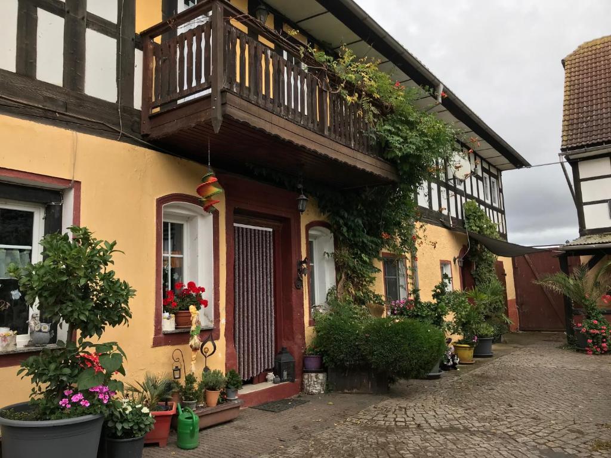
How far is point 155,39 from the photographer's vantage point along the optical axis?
5887mm

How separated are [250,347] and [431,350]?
2.56m

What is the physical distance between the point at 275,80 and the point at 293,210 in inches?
95.3

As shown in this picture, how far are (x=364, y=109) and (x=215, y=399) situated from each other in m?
4.83

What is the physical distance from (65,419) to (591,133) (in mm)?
14392

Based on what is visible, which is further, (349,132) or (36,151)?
(349,132)

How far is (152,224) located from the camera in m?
5.45

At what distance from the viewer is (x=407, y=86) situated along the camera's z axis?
37.0 feet

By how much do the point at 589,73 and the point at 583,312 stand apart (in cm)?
768

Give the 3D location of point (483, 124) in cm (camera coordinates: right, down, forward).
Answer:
(517, -302, 1391)

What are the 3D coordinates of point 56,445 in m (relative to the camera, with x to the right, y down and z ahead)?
(-1.78, 1.55, 3.42)

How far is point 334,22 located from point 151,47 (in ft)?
12.9

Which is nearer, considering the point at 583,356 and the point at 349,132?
the point at 349,132

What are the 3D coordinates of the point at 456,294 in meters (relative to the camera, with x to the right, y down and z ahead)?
(3.30, 1.45, 10.51)

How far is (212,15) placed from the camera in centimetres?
501

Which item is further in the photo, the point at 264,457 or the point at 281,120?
the point at 281,120

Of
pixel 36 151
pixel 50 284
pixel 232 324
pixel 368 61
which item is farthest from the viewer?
pixel 368 61

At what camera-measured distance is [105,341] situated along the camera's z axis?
479 cm

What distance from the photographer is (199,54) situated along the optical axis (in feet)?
17.0

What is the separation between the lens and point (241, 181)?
6.71 meters

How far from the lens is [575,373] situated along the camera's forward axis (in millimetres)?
8688

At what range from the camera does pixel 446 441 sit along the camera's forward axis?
4934 millimetres

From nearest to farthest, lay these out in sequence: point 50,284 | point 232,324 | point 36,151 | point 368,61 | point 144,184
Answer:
point 50,284, point 36,151, point 144,184, point 232,324, point 368,61
